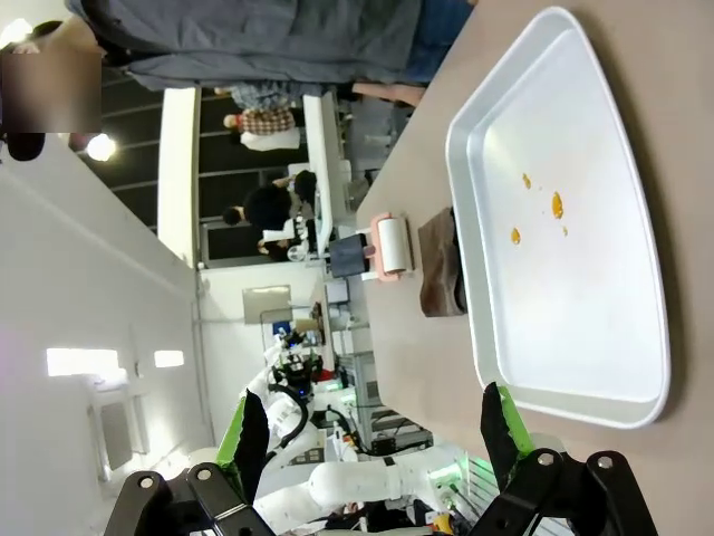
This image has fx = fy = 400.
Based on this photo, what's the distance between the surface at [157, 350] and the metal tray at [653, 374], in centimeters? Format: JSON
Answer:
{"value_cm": 455.4}
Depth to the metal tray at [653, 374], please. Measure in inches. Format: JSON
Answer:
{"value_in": 9.9}
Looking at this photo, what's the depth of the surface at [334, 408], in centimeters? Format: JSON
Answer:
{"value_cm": 240.6}
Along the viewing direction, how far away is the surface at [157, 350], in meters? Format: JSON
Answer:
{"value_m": 4.054}
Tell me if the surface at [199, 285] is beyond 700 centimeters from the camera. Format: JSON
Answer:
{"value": false}
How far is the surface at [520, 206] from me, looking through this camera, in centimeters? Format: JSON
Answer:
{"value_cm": 42.0}
